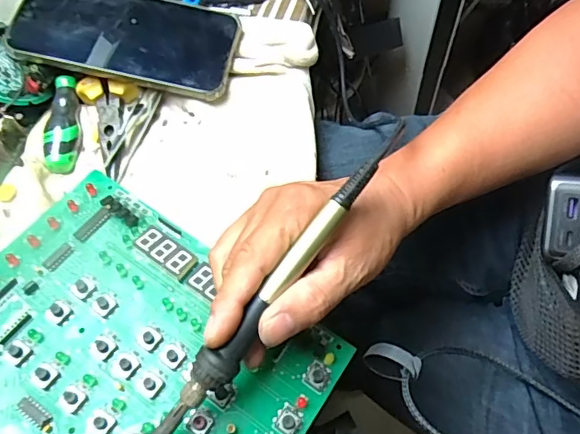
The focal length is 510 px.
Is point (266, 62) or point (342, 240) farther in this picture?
point (266, 62)

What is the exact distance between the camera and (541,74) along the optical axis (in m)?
0.333

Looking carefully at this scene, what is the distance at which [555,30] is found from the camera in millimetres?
342

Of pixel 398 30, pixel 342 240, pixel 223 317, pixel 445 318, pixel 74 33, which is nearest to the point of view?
pixel 223 317

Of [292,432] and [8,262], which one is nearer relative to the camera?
[292,432]

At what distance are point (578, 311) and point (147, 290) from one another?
0.879 feet

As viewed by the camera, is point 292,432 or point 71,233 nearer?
point 292,432

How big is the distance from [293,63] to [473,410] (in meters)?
0.310

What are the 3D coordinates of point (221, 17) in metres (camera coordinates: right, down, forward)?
(-0.053, -0.155, 0.392)

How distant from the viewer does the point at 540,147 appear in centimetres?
33.5

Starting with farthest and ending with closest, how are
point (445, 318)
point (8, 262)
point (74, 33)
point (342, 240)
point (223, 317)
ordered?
1. point (445, 318)
2. point (74, 33)
3. point (8, 262)
4. point (342, 240)
5. point (223, 317)

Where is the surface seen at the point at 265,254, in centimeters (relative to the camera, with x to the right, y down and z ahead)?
(-1.3, 2.0, 26.8)

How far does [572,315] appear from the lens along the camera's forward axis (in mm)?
313

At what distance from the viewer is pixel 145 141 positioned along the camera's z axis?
37.3 cm

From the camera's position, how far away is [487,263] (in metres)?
0.409

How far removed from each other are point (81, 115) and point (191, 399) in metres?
0.239

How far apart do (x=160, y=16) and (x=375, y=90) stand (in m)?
0.759

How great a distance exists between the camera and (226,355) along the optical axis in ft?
0.865

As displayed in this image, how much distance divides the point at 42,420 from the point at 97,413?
2.8cm

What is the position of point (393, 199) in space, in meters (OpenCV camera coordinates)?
(0.064, -0.011, 0.311)

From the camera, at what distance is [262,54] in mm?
398

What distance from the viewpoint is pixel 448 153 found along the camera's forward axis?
32.9 centimetres

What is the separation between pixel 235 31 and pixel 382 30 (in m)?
0.483
